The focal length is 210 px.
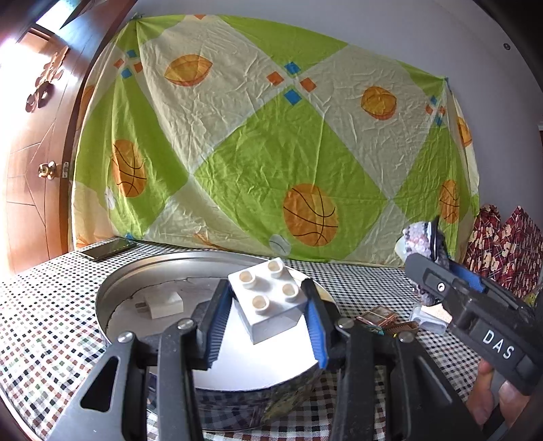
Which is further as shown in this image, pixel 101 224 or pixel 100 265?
pixel 101 224

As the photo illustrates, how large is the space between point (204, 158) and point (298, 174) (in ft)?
0.78

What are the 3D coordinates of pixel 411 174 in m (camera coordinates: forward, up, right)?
(0.512, 0.180, 0.453)

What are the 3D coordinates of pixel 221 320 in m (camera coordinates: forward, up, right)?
(0.090, -0.042, -0.021)

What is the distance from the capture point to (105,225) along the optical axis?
51.1cm

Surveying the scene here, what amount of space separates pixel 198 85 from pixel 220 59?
104 mm

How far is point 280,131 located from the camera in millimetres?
475

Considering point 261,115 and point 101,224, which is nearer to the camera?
point 261,115

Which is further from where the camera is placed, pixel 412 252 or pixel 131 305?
pixel 131 305

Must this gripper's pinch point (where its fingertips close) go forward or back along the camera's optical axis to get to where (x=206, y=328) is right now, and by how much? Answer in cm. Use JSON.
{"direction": "back", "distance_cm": 5.4}

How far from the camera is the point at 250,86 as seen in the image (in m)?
0.45

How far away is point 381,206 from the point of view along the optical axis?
1.731ft

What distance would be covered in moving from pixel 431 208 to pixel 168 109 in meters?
0.86

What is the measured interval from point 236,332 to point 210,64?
630mm

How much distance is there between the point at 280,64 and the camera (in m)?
0.44

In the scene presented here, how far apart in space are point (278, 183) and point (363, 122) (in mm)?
310

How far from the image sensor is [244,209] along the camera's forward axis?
520 millimetres

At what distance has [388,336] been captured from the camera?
70mm

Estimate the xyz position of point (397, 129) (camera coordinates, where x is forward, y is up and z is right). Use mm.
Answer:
(486, 316, 407)

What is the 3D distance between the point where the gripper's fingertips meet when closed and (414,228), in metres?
0.12

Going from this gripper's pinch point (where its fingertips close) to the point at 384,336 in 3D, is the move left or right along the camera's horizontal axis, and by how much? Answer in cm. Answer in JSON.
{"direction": "right", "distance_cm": 5.1}

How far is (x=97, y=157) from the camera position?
450 millimetres

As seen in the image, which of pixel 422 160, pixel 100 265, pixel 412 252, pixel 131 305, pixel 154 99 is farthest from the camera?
pixel 422 160

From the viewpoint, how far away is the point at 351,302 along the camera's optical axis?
1.165 feet

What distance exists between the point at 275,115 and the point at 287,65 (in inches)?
6.79

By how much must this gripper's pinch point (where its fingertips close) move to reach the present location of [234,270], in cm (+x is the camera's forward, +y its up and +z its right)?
(21.4, -3.1, -5.2)

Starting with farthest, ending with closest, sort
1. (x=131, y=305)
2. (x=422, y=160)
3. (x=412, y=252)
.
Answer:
(x=422, y=160) → (x=131, y=305) → (x=412, y=252)
